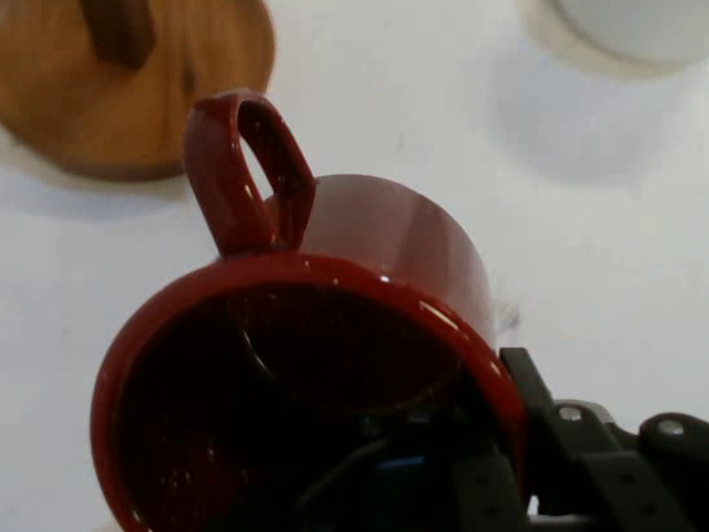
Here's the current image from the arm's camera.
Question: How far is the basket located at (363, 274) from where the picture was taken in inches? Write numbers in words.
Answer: not in view

